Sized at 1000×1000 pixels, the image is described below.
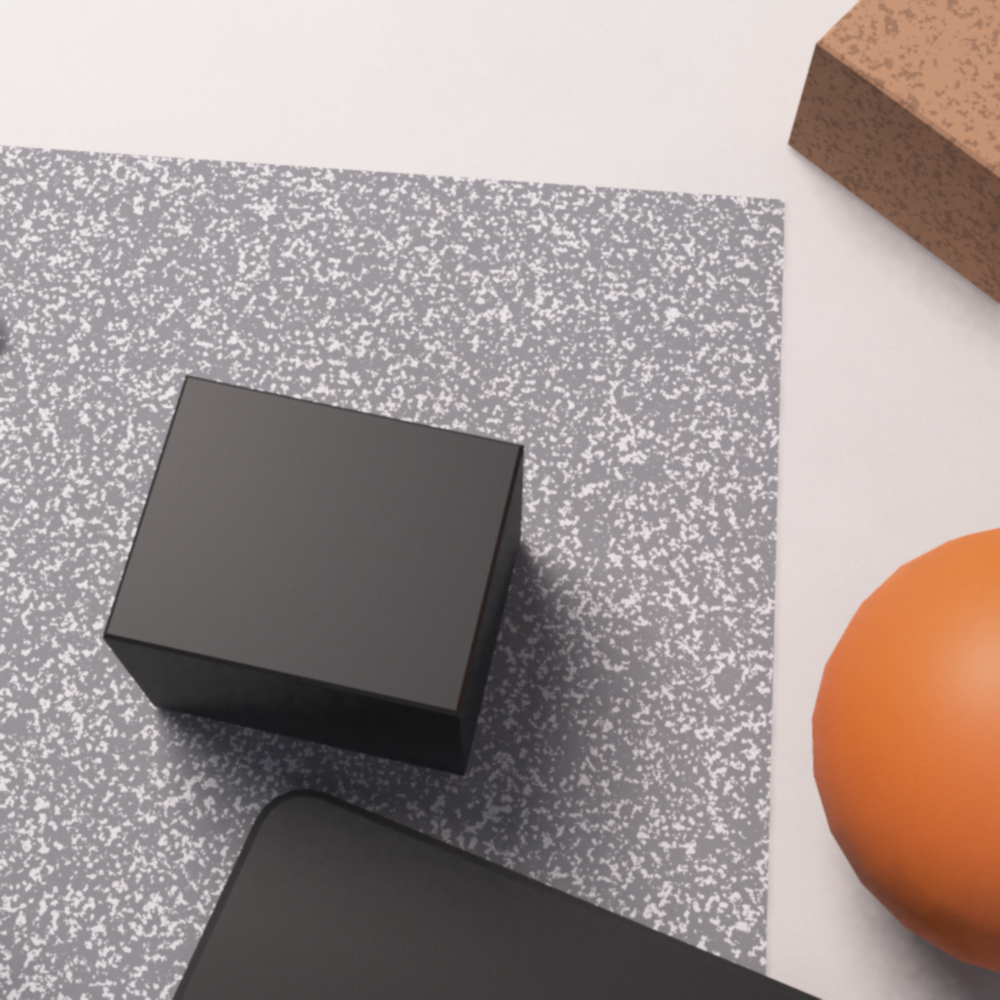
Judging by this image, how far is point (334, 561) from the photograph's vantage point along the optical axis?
31.9cm

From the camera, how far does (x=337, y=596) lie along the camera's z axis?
317mm

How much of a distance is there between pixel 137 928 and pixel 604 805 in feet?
0.32

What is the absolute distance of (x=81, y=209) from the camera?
405 mm

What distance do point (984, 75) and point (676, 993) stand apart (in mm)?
200

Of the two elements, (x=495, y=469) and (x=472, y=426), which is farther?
(x=472, y=426)

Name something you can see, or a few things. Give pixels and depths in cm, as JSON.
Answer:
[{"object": "box", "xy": [321, 573], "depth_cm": 31.9}]

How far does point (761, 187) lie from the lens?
0.41 m

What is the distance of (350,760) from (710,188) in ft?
0.52

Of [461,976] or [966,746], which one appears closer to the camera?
[966,746]

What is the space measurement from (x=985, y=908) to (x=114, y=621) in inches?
6.28

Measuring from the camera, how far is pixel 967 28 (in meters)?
0.38

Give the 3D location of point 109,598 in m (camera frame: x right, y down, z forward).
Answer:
(-0.083, 0.021, 0.372)

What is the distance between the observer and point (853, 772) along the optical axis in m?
0.31

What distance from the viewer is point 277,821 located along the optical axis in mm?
347

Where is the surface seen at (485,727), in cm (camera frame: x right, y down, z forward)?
(-0.3, 4.7, 36.2)

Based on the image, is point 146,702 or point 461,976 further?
point 146,702

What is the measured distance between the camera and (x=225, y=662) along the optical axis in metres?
0.31
